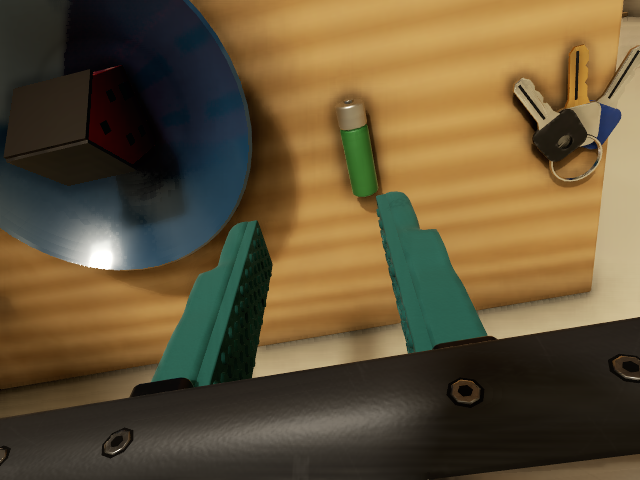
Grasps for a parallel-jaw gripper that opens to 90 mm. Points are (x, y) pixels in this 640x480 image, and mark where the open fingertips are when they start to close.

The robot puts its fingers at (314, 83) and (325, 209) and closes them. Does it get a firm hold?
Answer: No

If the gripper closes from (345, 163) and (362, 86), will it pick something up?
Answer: No

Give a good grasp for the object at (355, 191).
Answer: [[322, 152], [391, 138]]

